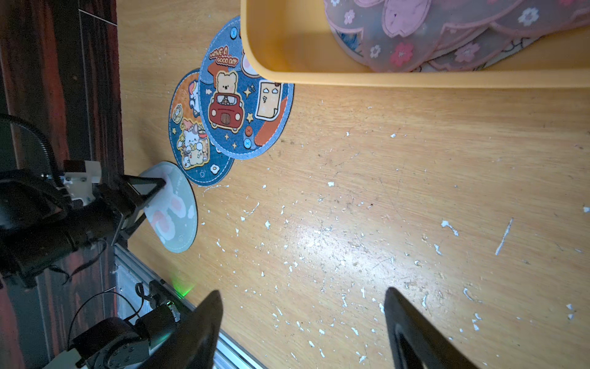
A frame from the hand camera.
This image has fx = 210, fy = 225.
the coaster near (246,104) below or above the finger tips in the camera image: above
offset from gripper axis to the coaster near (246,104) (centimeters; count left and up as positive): +7.2, +5.1
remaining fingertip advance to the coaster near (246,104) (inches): 9.5
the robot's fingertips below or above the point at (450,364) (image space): above
